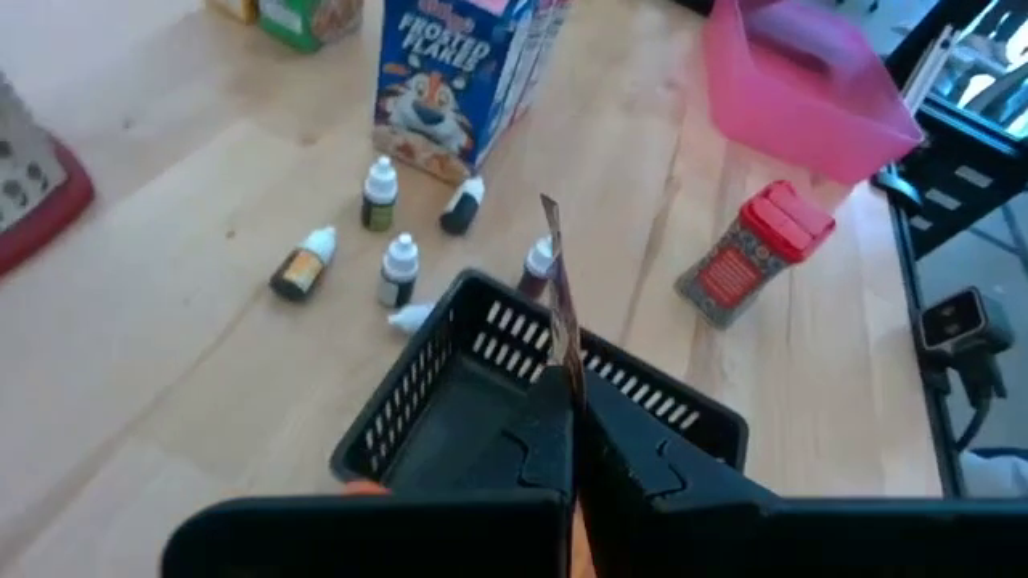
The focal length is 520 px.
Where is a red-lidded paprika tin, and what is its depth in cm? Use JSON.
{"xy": [779, 227], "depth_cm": 29.4}
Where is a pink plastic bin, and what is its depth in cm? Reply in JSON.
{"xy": [832, 82], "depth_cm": 63.6}
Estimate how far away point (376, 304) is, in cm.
28.4
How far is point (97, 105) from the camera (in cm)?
30.4
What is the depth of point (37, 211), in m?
0.25
